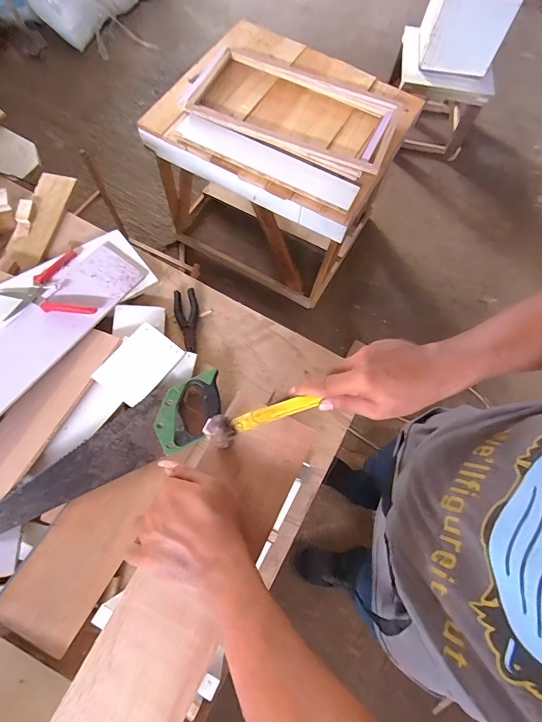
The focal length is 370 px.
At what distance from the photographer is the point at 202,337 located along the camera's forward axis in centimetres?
77.9

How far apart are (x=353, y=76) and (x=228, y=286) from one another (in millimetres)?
887

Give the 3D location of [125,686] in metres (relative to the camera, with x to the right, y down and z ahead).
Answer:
(-0.138, 0.311, 0.353)

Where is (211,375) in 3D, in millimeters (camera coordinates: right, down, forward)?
(-113, 28, 705)

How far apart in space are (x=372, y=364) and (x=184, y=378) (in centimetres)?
44.6

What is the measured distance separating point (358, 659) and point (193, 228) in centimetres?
182.4

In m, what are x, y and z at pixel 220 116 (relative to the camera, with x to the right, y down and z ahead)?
(-0.161, -0.779, 1.177)

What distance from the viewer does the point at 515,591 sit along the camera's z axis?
0.806 feet

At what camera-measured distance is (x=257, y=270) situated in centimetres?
168.3

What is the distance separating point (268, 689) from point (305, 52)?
5.488 ft

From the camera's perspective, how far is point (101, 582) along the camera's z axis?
60.5cm

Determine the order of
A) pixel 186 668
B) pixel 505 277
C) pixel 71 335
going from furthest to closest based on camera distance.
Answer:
1. pixel 505 277
2. pixel 71 335
3. pixel 186 668

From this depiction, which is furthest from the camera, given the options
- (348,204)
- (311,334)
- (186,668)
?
(311,334)

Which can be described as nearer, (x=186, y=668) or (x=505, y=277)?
(x=186, y=668)

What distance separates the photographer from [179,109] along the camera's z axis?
1212 mm

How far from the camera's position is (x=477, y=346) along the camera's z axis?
1.235 ft

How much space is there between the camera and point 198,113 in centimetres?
118.7

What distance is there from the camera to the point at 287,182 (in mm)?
1128

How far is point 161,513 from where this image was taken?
0.373 meters

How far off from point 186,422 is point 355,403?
1.240ft

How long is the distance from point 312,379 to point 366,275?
1103 mm

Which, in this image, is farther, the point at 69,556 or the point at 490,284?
the point at 490,284
